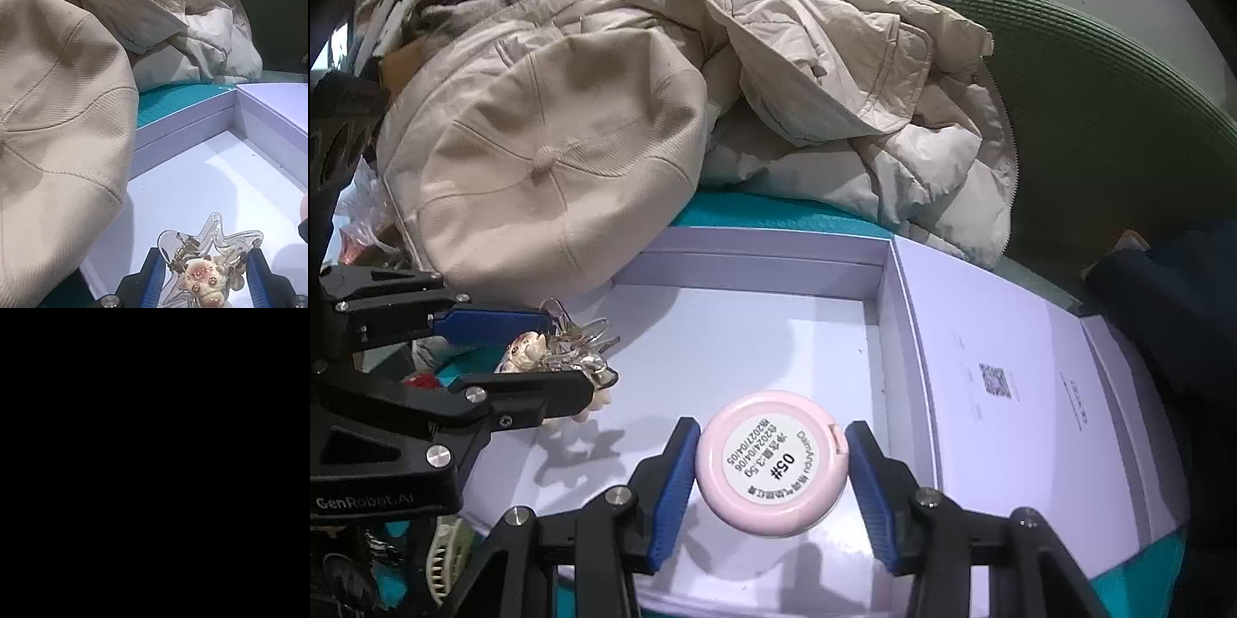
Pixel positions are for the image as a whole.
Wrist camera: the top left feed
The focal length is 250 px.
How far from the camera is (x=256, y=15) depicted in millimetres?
390

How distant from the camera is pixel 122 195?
14.3 cm

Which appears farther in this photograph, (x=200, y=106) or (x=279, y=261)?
(x=200, y=106)

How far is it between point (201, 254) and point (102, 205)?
5.8cm

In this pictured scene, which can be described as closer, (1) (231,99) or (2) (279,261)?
(2) (279,261)

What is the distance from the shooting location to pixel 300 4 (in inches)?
13.63

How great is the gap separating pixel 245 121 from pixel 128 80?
0.548 feet

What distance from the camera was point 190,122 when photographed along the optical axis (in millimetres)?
263

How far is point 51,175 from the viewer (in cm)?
14.7

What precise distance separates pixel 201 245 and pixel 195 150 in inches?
7.01

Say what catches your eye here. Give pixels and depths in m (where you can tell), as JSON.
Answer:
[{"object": "clear star-shaped hair clip", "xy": [205, 269]}, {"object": "open lilac box", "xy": [193, 184], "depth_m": 0.249}]

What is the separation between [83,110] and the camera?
0.17m

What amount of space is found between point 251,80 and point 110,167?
0.33 m

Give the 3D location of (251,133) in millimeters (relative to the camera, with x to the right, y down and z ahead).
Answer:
(113, -26, 276)

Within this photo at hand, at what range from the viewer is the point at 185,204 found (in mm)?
233

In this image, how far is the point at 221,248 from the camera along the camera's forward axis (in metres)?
0.11

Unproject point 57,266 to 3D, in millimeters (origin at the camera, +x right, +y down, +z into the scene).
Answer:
(-51, 53, 109)

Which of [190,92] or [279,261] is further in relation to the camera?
[190,92]
